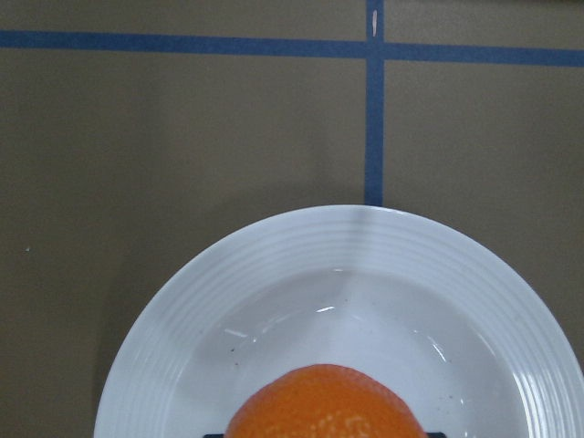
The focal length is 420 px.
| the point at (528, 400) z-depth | 7.4 in |
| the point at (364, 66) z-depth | 9.2 in |
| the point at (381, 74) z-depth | 9.2 in |
